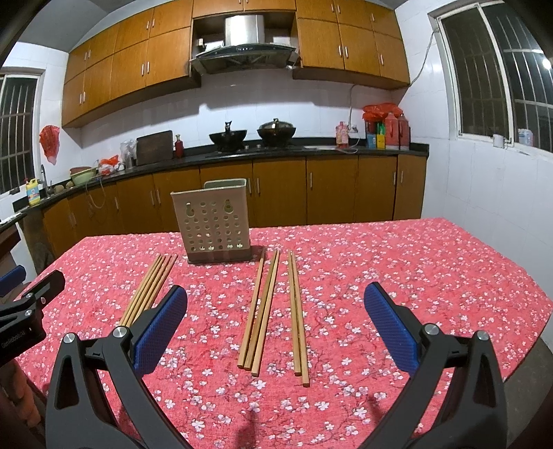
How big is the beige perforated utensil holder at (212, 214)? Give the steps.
Actual span ≈ 15.6 cm
Opposite edges: (208, 181), (213, 262)
Apparent span = sqrt((213 - 208)^2 + (262 - 181)^2) = 81 px
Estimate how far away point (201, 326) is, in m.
0.240
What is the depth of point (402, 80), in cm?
141.9
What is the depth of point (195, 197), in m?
0.337
